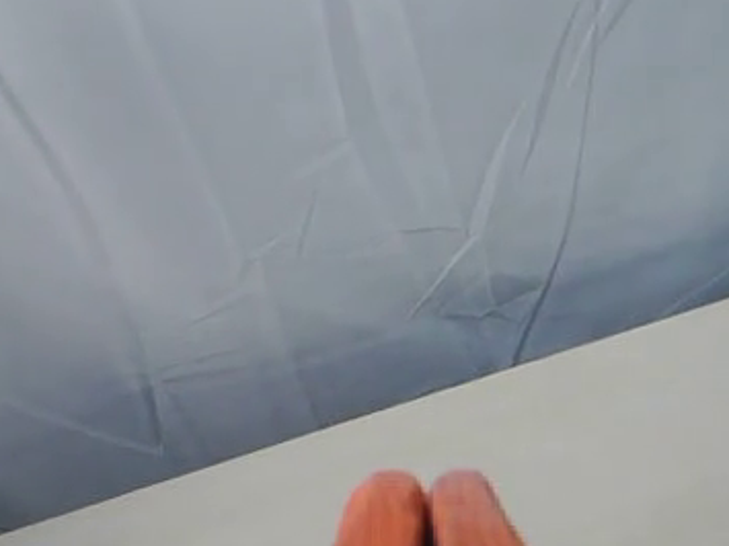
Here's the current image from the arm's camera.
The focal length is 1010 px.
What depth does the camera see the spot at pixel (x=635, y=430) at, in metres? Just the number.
0.647
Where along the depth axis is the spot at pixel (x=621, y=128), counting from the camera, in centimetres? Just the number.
71.7
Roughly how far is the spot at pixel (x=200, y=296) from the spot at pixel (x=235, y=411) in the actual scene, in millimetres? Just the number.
116
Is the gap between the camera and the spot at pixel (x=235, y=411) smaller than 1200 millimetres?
Yes
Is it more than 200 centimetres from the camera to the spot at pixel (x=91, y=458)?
No
